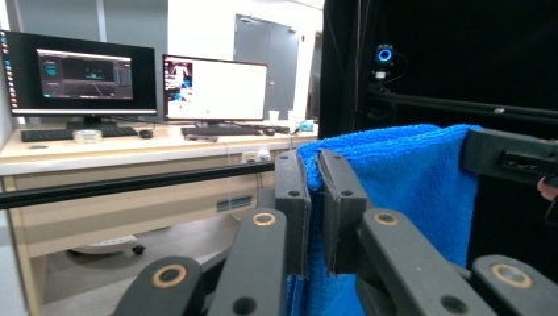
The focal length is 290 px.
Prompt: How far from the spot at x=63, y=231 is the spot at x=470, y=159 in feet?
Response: 4.7

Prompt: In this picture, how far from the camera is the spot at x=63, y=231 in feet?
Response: 3.8

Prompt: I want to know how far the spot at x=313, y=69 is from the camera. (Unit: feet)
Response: 15.7

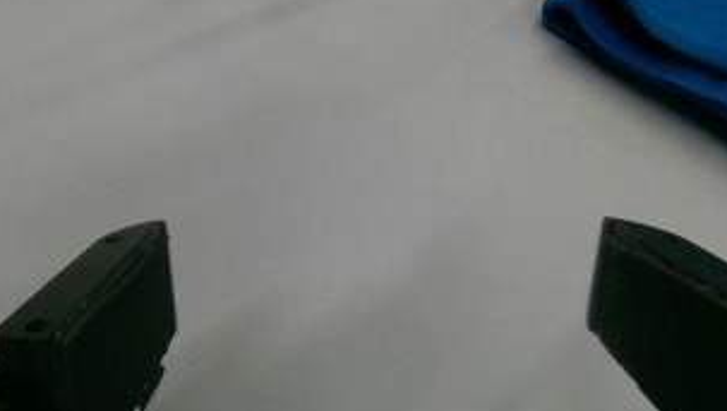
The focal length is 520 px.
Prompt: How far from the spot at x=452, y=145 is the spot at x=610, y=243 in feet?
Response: 0.3

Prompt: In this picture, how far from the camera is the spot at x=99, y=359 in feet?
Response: 0.2

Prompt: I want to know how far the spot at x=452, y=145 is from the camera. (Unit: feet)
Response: 0.6

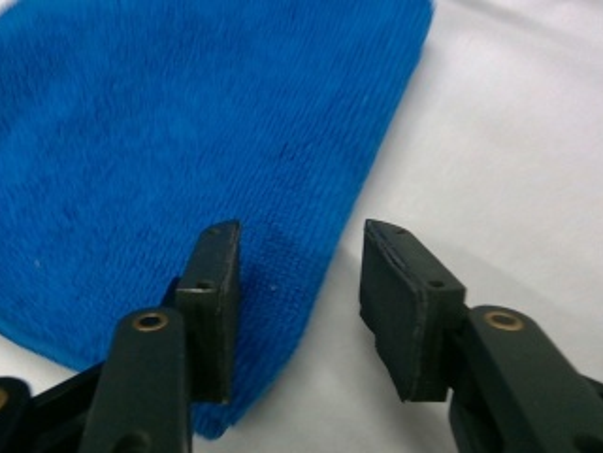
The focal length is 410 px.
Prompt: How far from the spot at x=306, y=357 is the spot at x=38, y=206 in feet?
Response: 0.3

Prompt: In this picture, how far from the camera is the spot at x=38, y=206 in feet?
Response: 0.4

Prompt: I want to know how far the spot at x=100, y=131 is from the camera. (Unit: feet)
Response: 0.4

